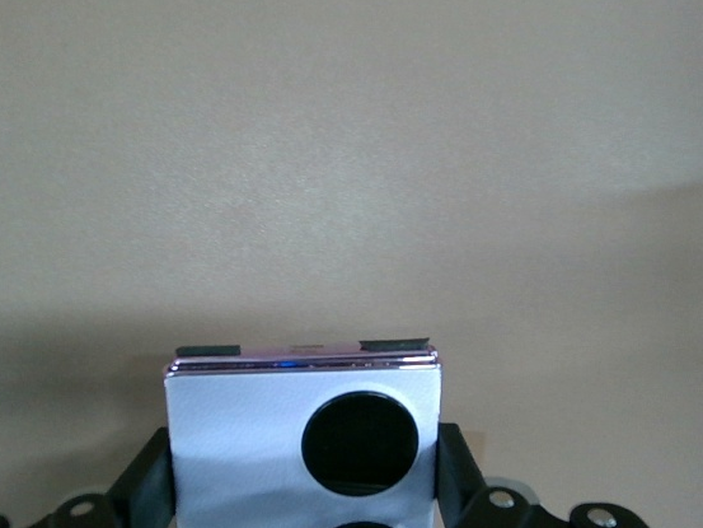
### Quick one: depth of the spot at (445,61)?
0.209 m

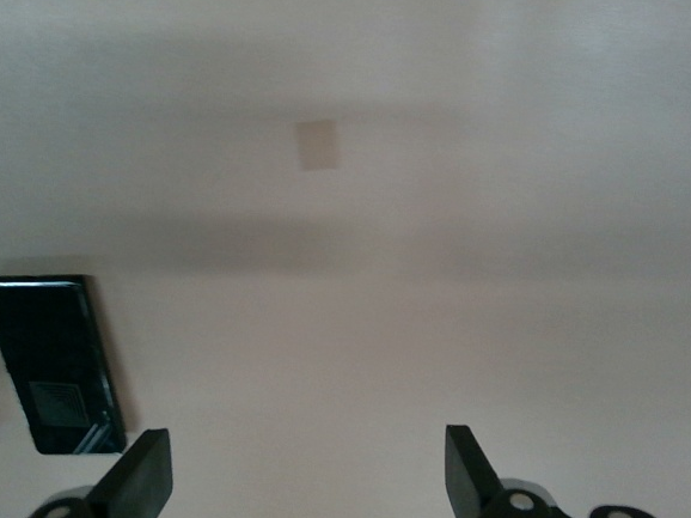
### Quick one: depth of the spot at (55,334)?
0.326 m

